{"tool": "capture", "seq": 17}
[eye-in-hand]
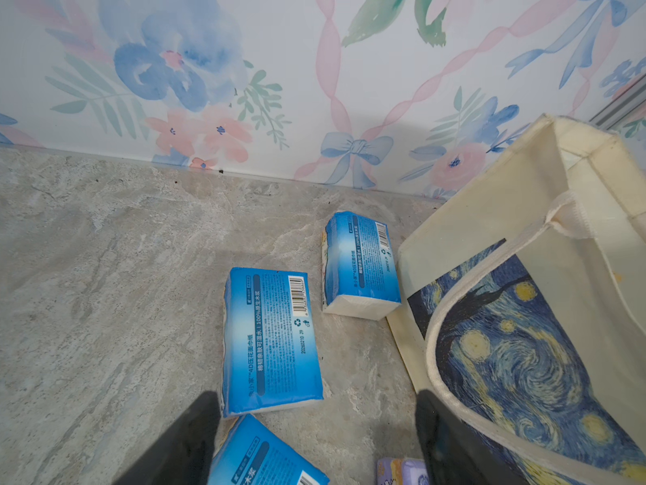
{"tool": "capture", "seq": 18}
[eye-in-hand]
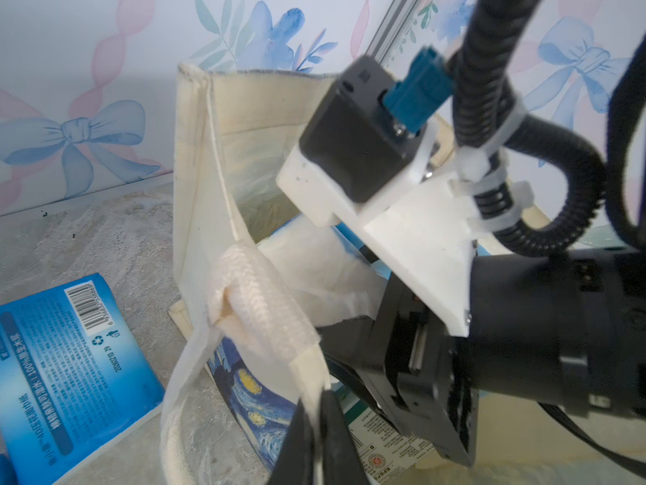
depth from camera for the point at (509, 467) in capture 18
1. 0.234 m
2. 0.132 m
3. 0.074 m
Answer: 1.
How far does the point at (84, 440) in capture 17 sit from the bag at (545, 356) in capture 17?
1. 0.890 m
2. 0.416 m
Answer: 2.
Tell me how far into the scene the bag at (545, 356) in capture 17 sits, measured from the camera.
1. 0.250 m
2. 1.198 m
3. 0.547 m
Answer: 1.
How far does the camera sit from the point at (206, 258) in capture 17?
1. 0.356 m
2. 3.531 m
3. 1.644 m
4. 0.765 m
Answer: 1.
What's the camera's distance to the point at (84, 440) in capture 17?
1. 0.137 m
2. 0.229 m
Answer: 2.
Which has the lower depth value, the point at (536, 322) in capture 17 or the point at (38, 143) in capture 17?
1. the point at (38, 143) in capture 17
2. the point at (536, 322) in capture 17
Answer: 2.
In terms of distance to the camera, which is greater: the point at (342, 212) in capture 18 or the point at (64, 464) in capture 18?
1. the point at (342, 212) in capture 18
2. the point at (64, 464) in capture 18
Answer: 2.
